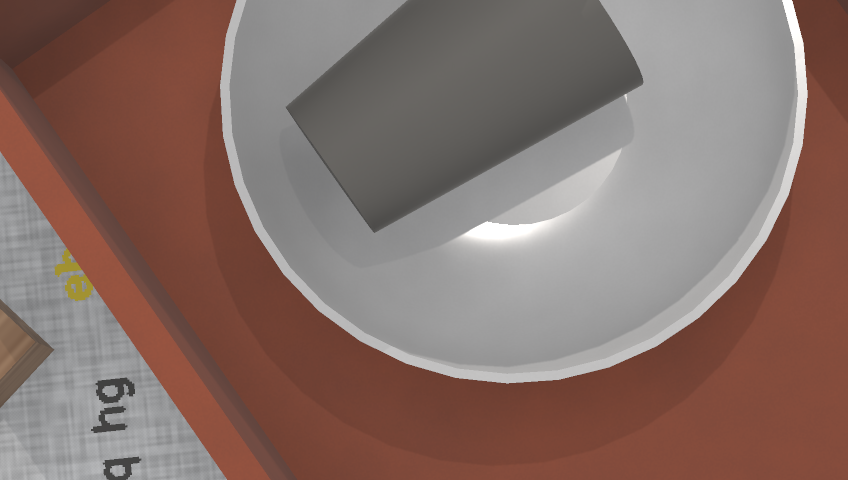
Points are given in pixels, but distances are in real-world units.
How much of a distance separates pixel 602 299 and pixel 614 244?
2.2cm

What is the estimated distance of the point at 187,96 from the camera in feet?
3.302

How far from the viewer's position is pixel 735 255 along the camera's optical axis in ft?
3.110

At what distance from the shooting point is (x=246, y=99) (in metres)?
0.965

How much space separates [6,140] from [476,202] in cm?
17.7

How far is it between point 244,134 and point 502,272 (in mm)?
98

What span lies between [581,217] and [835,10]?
0.362ft

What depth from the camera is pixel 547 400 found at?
99.0cm

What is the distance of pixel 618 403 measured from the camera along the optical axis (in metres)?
0.989

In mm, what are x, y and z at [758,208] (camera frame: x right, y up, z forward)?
(107, 10, 953)

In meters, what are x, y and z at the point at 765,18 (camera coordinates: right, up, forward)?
(0.110, 0.071, 0.962)

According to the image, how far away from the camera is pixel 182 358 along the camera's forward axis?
87.9 centimetres

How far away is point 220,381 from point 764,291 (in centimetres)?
18.4

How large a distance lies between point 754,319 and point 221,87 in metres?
0.193

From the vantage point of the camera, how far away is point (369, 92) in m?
0.938

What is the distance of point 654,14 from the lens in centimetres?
99.3

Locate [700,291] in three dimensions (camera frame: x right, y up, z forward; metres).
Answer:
(0.088, -0.016, 0.950)

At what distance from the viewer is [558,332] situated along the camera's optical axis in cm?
96.7
